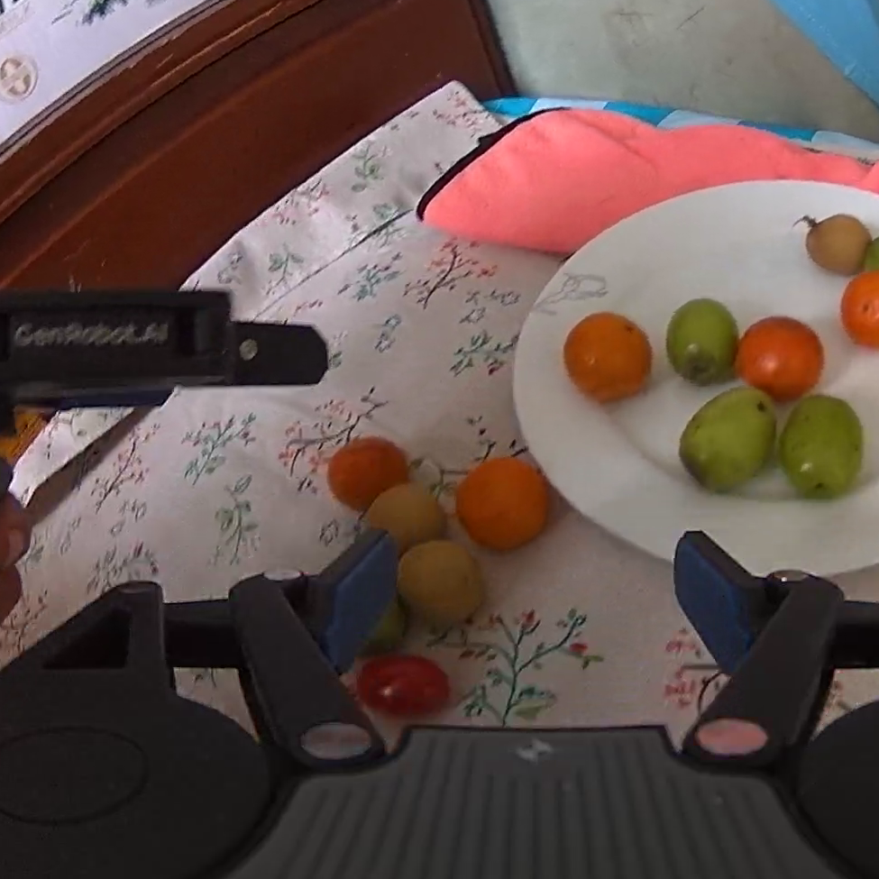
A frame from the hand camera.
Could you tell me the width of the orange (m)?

approx. 0.032 m

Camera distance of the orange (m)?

approx. 0.218 m

